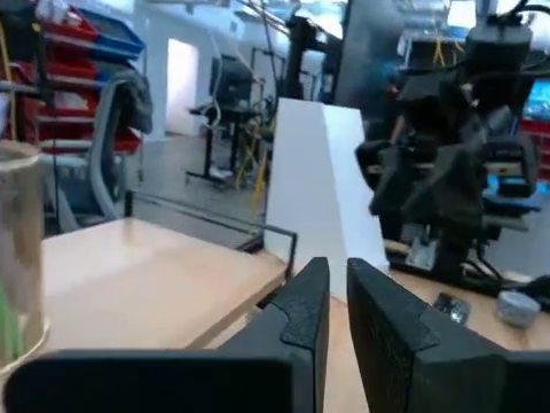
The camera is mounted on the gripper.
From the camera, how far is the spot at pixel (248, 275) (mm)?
around 330 millimeters
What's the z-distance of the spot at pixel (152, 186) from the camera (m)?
around 4.220 meters
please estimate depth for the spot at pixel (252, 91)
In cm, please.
around 460.7 centimeters
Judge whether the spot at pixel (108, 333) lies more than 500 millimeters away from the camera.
no
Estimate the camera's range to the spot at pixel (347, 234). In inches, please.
around 23.3 inches
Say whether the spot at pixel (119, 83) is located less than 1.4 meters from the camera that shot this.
no
